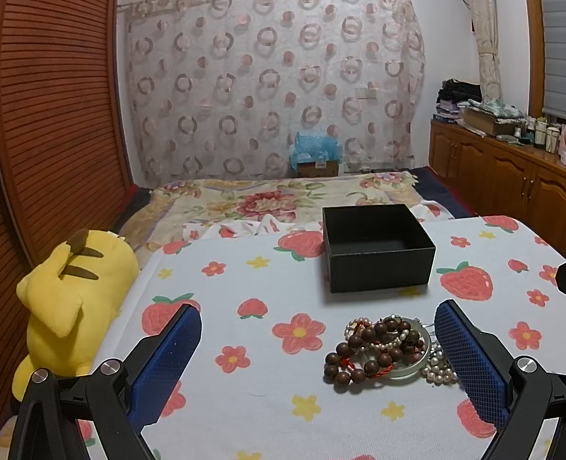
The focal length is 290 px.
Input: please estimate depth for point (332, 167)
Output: around 2.02 metres
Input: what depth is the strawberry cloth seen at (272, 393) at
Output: around 0.23 metres
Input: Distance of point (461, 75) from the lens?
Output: around 1.83 metres
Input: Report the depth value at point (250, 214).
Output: around 1.23 metres
